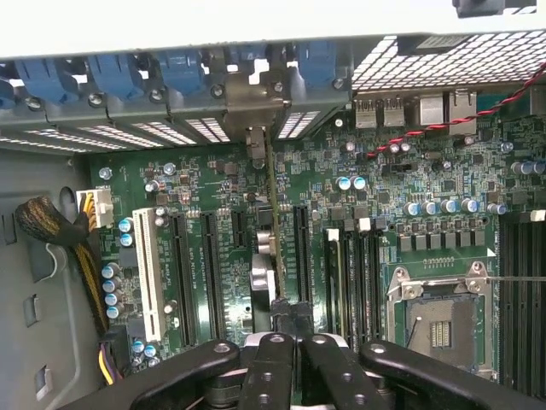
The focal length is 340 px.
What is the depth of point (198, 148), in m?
0.220
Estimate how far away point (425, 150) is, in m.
0.227
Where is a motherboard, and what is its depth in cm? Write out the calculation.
Position in the image: (387, 235)
Edge pixels: (100, 237), (500, 246)
Size in pixels = √((500 − 100)² + (246 − 237)²) = 400 px
Physical size ≈ 27.6 cm
Distance = focal length × physical size ÷ size in pixels = 340 × 27.6 ÷ 400 = 23.5 cm
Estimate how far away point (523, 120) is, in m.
0.229
